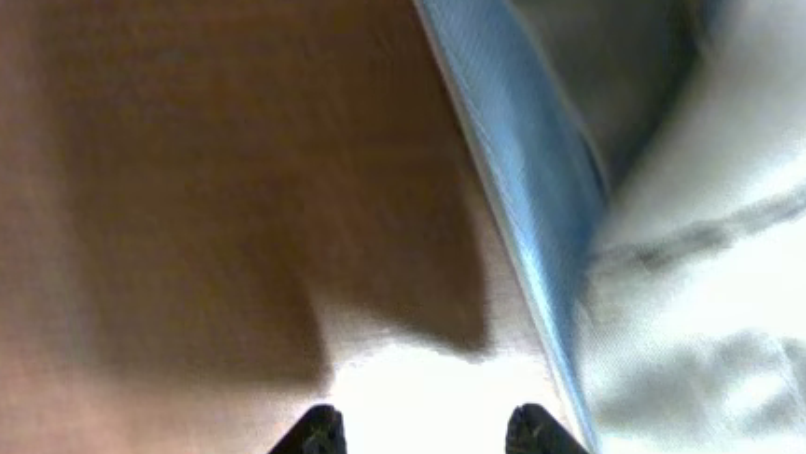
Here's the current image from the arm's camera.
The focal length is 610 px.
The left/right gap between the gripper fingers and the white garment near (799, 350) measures 3 inches right.
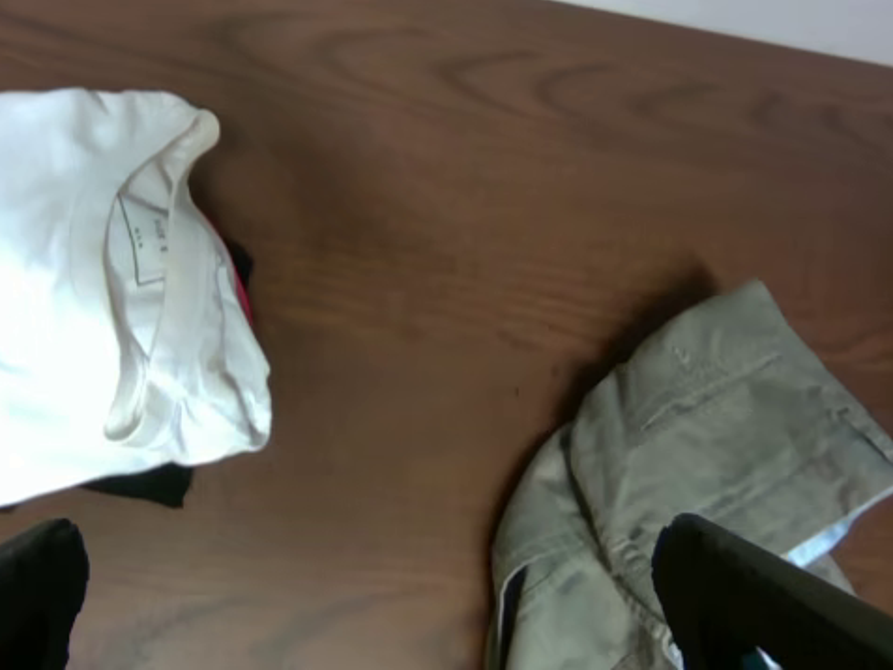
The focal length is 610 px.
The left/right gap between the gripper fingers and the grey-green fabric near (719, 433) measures 9 inches right.
